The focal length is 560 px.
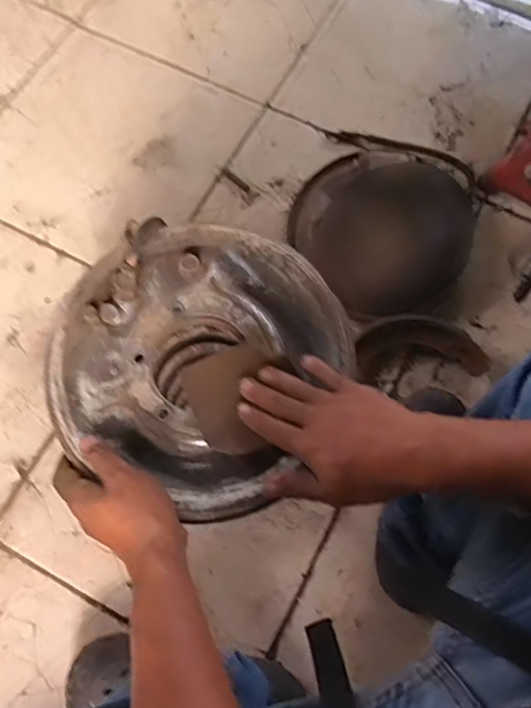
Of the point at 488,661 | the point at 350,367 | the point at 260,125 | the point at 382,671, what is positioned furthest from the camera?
the point at 260,125

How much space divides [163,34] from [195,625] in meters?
1.004

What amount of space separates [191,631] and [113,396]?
0.210m

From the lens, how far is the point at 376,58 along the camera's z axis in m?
0.992

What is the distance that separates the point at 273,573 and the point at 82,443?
0.378 meters

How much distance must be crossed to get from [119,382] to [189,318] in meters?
0.086

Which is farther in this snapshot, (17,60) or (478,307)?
(17,60)

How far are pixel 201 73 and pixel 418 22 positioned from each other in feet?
1.340

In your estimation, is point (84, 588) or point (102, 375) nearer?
point (102, 375)

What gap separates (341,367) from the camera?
49.9cm

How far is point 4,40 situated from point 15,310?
0.526 meters

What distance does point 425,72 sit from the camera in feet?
3.245

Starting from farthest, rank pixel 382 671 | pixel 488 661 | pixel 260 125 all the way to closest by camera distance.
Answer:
1. pixel 260 125
2. pixel 382 671
3. pixel 488 661

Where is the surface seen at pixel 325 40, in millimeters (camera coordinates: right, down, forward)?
(108, -565, 1005)

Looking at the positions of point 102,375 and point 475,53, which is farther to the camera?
point 475,53

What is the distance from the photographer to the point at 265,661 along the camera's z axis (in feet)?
2.282

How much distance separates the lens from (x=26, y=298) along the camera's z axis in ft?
2.834

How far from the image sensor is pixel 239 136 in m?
0.949

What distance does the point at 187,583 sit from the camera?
40.8 centimetres

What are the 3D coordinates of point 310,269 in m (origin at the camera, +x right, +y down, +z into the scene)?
(0.042, -0.079, 0.521)

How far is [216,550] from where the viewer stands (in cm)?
74.1

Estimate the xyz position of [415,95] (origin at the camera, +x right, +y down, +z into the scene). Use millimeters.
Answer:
(261, -451, 972)

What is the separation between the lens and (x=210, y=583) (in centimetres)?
73.5
